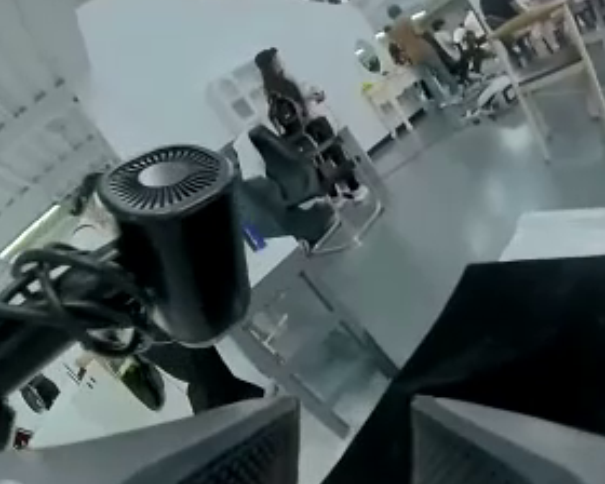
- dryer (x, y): (x=173, y=238)
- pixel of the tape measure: not in this picture
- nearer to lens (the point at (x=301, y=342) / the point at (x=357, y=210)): point at (x=301, y=342)
